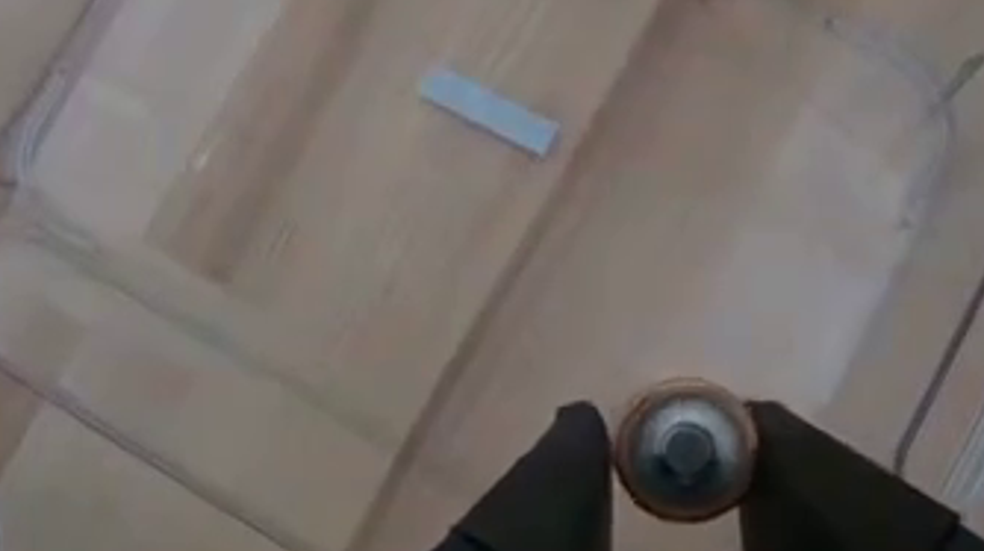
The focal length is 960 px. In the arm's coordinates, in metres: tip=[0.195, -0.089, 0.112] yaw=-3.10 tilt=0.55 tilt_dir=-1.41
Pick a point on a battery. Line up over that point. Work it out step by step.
Battery: at (684, 449)
Where the gripper would land: (657, 451)
Offset right in the image ≈ 0.003 m
Offset up in the image ≈ 0.000 m
Image right, in the arm's axes = (cos(yaw), sin(yaw)) = (cos(-3.10), sin(-3.10)) = (-0.999, -0.042)
Image up, in the arm's axes = (-sin(yaw), cos(yaw)) = (0.042, -0.999)
Move = offset right × image right + offset up × image up = 0.003 × (-0.999, -0.042) + 0.000 × (0.042, -0.999) = (-0.003, 0.000) m
Goal = tip + move = (0.195, -0.089) + (-0.003, 0.000) = (0.192, -0.089) m
Length of the move = √((-0.003)² + 0.000²) = 0.003 m
Lined up before moving (within 0.02 m)? 0.003 < 0.02, so yes
